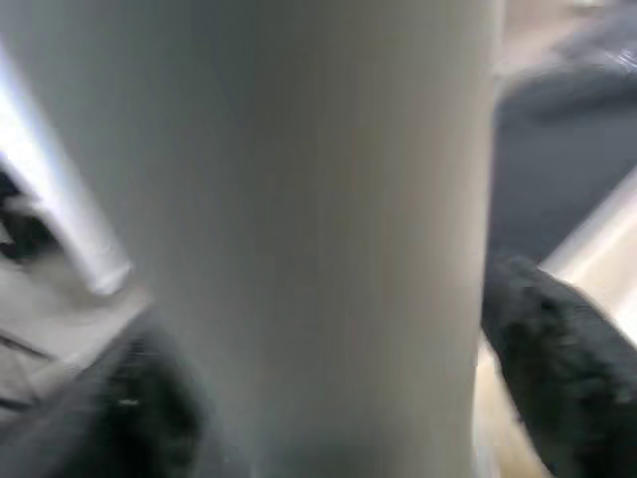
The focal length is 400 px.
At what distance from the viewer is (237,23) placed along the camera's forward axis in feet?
0.154

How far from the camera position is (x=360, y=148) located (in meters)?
0.051

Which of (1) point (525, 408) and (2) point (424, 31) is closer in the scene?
(2) point (424, 31)

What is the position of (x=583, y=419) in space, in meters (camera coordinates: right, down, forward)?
(0.042, 0.029, 0.063)

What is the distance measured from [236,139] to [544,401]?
0.065m

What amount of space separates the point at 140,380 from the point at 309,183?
0.044 metres

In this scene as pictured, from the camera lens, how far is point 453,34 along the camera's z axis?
52 millimetres

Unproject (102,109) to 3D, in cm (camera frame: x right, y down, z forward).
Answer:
(-2.8, -1.6, 5.2)

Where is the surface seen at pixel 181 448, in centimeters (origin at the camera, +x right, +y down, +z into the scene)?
(-2.4, 3.8, 7.1)

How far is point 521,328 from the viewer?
2.67 inches

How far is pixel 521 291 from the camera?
6.9cm

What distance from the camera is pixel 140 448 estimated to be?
0.064 meters

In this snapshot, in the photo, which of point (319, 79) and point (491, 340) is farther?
point (491, 340)

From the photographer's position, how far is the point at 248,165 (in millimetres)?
51

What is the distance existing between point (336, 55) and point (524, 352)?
5.7 cm

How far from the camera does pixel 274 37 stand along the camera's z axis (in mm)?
47

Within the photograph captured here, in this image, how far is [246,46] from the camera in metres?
0.046

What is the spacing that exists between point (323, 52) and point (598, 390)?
6.3 cm

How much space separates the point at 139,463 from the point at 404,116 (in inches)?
2.59

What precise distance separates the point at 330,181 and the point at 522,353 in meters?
0.048
